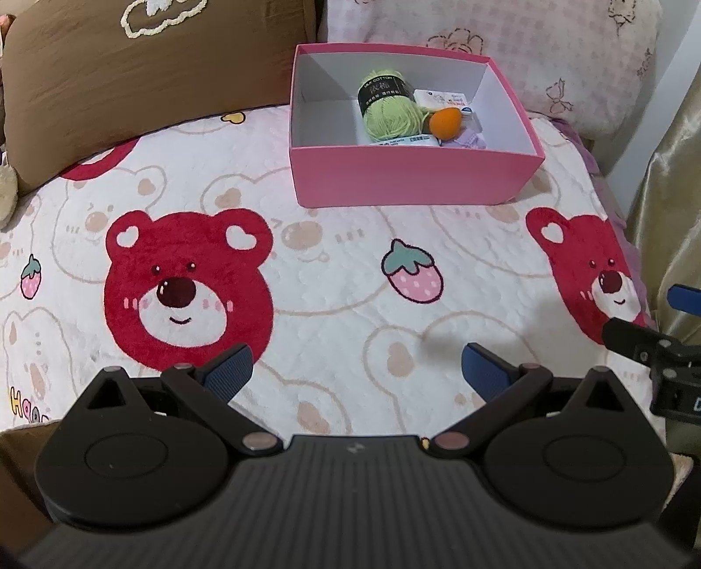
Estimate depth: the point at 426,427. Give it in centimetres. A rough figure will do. 31 centimetres
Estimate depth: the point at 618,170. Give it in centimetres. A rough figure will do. 76 centimetres
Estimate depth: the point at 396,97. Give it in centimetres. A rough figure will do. 38 centimetres
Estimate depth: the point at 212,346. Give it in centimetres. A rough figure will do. 33 centimetres
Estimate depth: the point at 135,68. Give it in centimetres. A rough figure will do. 32 centimetres
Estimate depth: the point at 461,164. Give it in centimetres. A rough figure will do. 33 centimetres
